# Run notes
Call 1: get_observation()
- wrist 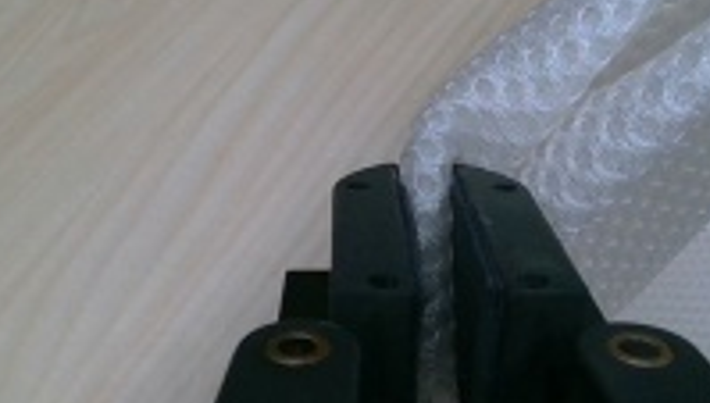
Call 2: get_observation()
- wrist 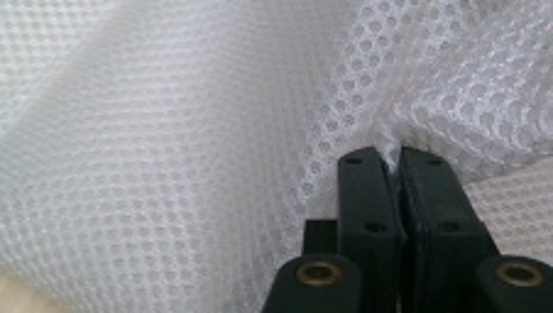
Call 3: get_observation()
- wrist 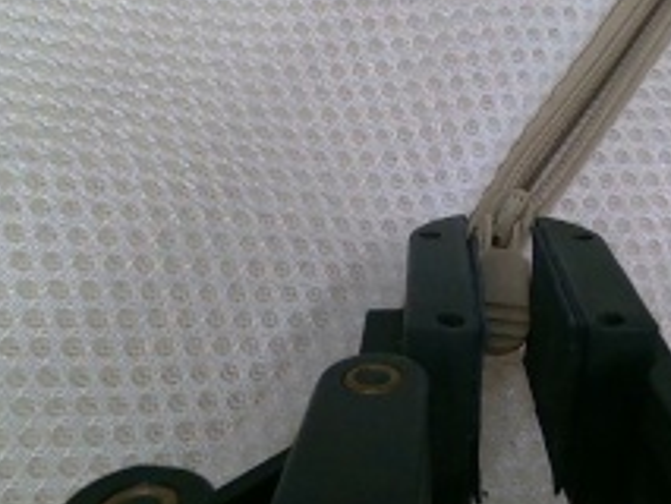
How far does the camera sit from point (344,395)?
7.1 centimetres
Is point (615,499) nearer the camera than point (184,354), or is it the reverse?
point (615,499)
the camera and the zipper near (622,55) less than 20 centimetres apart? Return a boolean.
true
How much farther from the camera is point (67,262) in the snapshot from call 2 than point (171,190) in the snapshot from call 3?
2.5 centimetres
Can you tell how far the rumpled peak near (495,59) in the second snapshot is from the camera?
11.8 centimetres
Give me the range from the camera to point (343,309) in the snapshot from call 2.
6.7 centimetres
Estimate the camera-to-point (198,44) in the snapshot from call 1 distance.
30.0 centimetres
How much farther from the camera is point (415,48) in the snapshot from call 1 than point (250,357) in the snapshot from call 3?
17.8 centimetres
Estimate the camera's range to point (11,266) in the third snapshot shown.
12.5 centimetres
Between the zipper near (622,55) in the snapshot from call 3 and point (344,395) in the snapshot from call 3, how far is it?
9.5 centimetres
